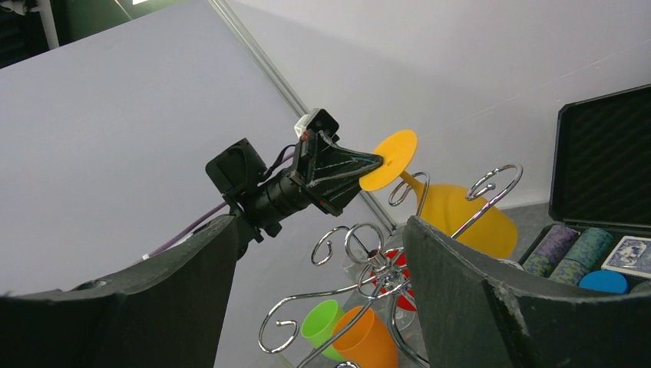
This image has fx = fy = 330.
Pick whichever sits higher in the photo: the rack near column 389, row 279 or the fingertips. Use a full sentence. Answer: In the photo, the fingertips appear higher than the rack near column 389, row 279.
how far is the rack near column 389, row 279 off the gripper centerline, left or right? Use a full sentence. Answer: Measured sideways from the fingers, the position of the rack near column 389, row 279 is 5.4 centimetres to the right.
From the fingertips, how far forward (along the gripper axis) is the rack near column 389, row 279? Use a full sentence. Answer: For the fingertips to be even with the rack near column 389, row 279, the arm must advance 2.6 centimetres.
